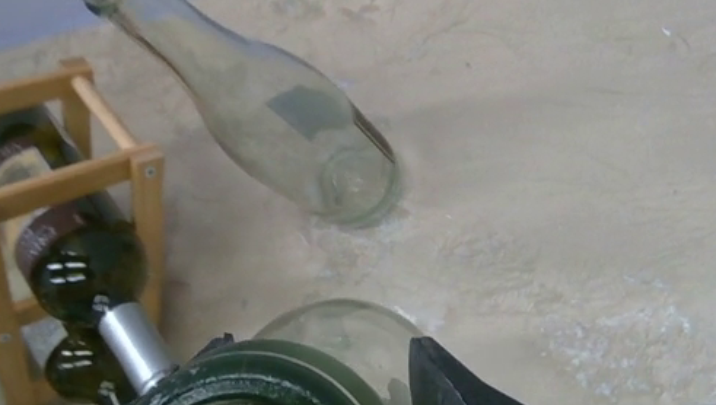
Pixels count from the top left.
The distance from the camera to the point at (x=677, y=277) is 41.7 centimetres.
From the viewpoint of this photo, the point at (x=700, y=102) is 44.2 centimetres away.
The point at (x=210, y=12) has a depth from the camera of 65.4 centimetres.
Of the point at (x=601, y=22) and the point at (x=197, y=26), the camera is closer to the point at (x=197, y=26).
From the lens, the point at (x=649, y=93) is about 45.8 centimetres away.
Measured from the camera, the point at (x=356, y=143) is 42.9 centimetres away.
